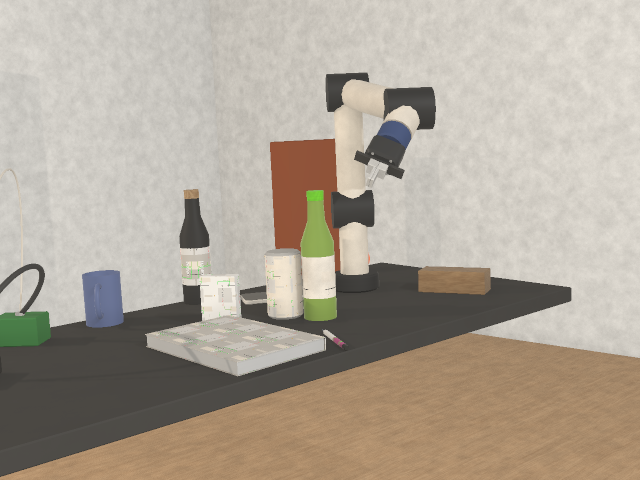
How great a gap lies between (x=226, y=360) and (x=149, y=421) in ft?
0.542

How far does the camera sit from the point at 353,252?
1647mm

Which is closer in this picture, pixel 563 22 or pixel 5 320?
pixel 5 320

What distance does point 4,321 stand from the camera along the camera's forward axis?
131.7cm

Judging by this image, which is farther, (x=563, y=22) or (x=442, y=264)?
(x=442, y=264)

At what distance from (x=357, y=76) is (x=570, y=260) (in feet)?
7.836

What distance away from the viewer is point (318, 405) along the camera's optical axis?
122.31 inches

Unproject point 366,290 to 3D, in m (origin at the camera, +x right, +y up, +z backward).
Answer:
(0.097, -0.105, -1.640)

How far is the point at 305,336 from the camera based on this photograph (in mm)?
1222

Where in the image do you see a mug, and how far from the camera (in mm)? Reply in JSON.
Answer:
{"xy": [102, 298], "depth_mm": 1430}

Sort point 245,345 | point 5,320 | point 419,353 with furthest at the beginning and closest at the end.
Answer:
point 419,353
point 5,320
point 245,345

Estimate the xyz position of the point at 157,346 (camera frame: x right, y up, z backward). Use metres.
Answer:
(-0.260, -0.170, -1.261)

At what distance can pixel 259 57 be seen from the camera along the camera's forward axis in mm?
4825

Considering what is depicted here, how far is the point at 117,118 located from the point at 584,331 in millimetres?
2810

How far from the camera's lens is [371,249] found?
14.607ft

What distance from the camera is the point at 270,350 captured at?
1.151 m

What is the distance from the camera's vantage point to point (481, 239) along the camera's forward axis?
13.073 ft

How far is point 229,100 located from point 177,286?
1.231 metres

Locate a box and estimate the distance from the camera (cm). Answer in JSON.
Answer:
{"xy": [220, 295], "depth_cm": 139.6}
